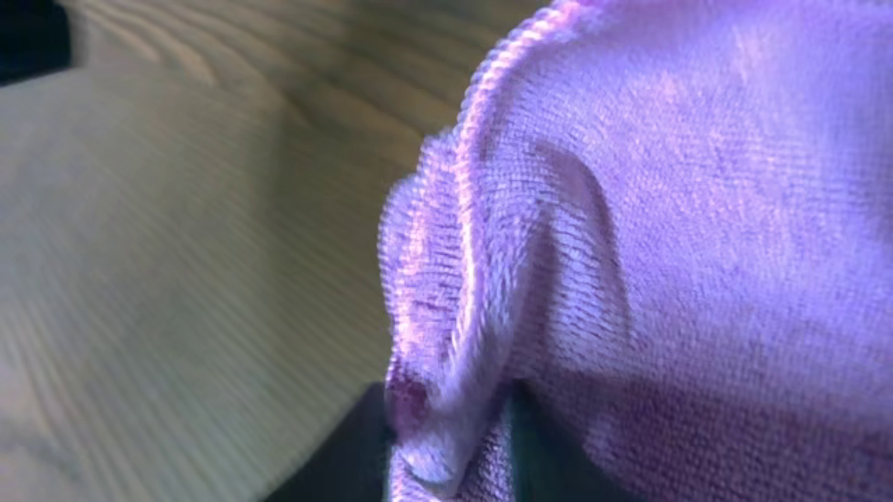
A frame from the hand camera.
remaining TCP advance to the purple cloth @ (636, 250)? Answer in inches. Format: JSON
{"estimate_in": 1.6}
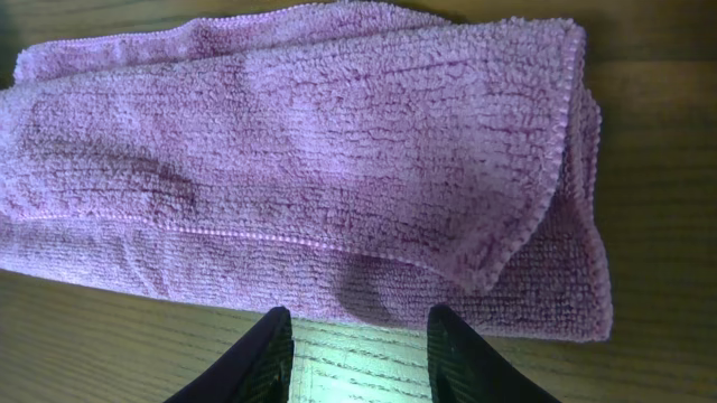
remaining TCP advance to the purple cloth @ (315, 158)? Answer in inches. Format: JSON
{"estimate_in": 1.6}
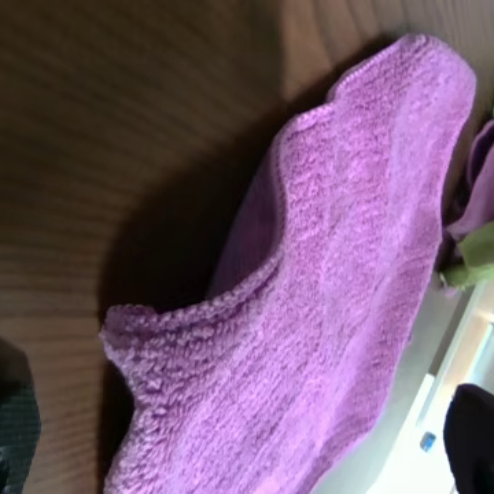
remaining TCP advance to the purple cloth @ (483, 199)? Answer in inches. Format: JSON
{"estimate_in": 12.5}
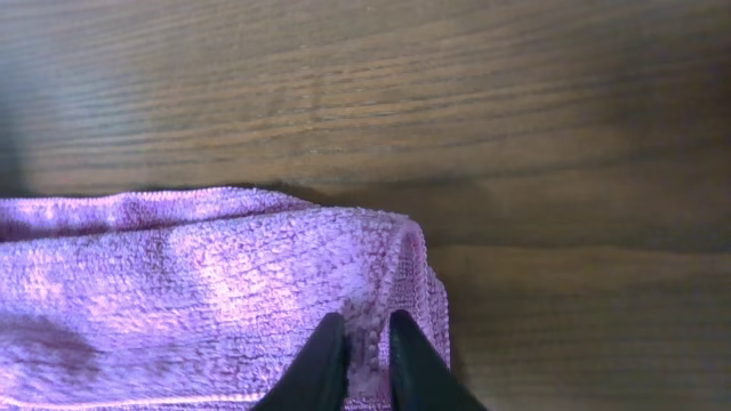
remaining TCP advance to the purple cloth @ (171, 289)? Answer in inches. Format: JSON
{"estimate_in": 2.1}
